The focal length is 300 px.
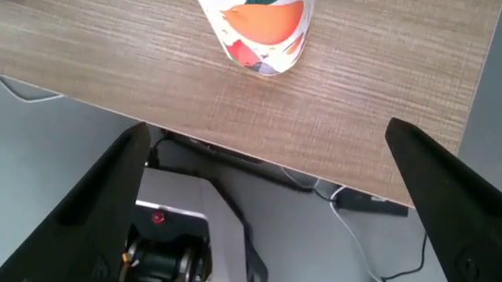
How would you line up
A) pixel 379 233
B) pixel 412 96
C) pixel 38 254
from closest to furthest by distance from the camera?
pixel 38 254 < pixel 412 96 < pixel 379 233

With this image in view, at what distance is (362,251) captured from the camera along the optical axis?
0.888 metres

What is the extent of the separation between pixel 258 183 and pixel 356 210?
0.296 meters

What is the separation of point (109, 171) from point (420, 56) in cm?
24.3

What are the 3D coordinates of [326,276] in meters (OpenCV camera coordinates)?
(0.222, 0.399, 0.890)

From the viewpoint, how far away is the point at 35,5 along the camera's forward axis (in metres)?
0.277

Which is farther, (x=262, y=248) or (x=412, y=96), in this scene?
(x=262, y=248)

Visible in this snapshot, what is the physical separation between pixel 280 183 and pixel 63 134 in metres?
0.753

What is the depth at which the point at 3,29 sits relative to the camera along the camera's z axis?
27.9 cm

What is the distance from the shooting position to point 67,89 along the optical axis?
267 millimetres

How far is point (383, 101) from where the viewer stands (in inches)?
9.44

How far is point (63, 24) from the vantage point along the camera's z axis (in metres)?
0.272

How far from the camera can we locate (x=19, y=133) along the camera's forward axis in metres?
1.035

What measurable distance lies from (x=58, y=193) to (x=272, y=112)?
1.021m

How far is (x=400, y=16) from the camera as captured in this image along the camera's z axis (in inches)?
9.62

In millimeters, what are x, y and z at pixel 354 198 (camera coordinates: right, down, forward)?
(294, 164, 868)

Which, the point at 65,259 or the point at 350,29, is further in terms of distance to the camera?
the point at 350,29

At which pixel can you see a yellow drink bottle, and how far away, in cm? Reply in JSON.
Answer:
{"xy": [262, 22], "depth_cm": 14.4}
